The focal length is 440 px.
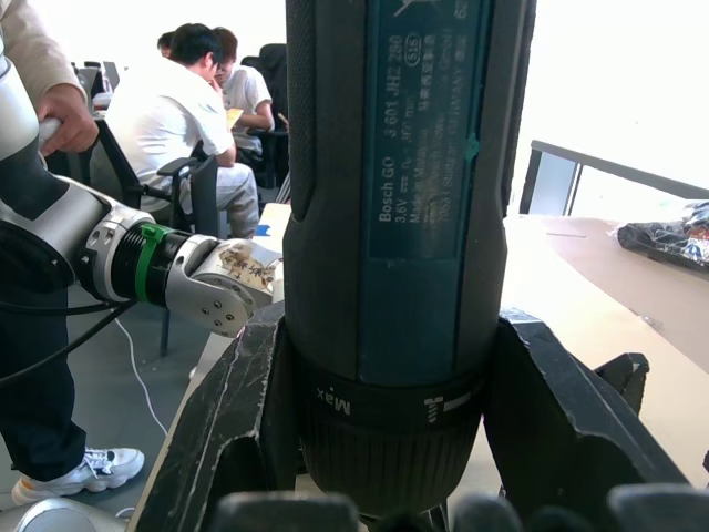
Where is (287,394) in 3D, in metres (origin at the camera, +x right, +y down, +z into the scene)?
(-0.012, 0.022, 0.076)

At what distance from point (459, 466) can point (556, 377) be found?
31mm

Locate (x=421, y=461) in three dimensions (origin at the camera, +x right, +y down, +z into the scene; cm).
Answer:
(1.1, 3.4, 7.7)

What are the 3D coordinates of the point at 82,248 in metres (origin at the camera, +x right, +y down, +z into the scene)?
(-0.182, -0.011, 0.284)

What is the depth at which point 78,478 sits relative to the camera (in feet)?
3.12

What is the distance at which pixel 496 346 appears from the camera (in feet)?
0.26

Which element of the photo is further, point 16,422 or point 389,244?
point 16,422

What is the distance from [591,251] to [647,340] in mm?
237

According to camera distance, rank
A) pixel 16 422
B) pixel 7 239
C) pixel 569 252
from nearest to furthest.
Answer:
pixel 7 239 → pixel 569 252 → pixel 16 422

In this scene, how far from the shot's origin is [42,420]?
0.86 metres

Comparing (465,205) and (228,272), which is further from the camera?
(228,272)

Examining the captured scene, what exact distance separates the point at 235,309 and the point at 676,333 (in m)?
0.40

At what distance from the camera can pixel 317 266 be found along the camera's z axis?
6.6 cm

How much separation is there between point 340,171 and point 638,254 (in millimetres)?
661

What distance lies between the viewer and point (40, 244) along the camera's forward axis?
0.27m

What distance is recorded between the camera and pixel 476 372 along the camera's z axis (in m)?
0.07

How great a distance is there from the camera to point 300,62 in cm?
6.1

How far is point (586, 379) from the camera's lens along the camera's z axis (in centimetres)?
6.4

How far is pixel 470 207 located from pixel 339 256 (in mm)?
20

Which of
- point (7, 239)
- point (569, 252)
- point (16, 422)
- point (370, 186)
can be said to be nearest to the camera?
point (370, 186)

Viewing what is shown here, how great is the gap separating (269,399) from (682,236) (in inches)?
26.16

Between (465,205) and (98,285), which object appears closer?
(465,205)

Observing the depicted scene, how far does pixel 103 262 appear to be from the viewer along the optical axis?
0.931 feet
